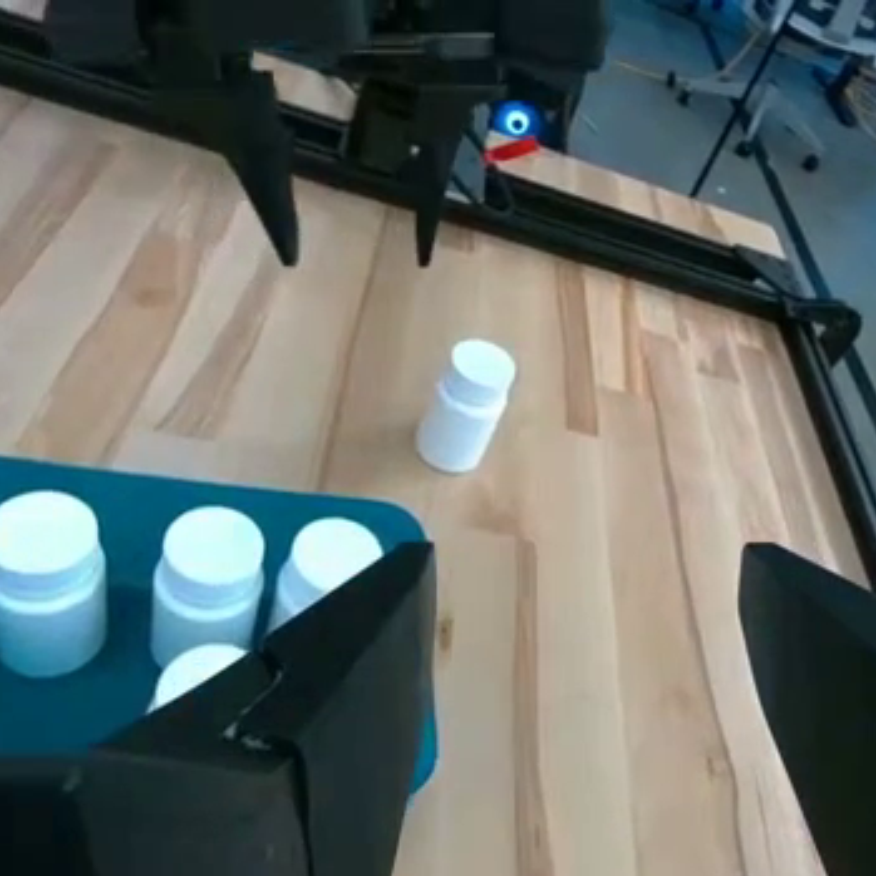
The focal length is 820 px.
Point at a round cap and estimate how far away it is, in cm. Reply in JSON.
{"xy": [41, 528], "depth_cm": 28.5}
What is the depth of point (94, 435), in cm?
40.5
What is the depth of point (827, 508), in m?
0.565
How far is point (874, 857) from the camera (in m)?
0.078
